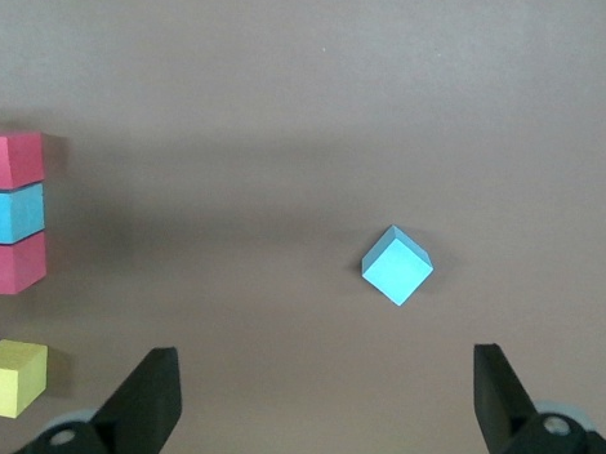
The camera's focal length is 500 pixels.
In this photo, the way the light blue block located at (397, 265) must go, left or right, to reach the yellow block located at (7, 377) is left.
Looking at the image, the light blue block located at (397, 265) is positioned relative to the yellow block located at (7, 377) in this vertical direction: up.
